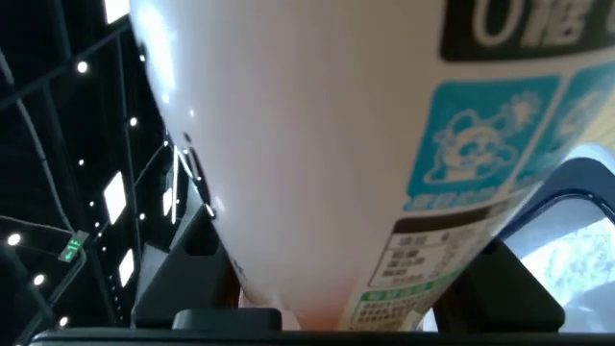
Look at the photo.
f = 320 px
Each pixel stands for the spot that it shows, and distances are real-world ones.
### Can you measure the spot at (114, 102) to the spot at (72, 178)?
Approx. 82.2 cm.

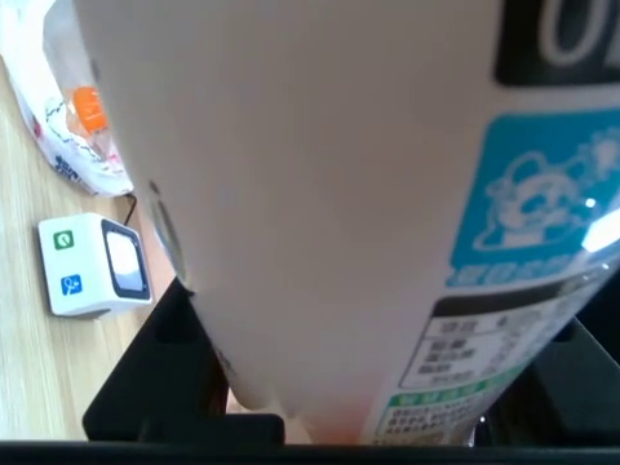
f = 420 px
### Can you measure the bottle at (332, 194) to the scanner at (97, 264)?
Approx. 43.0 cm.

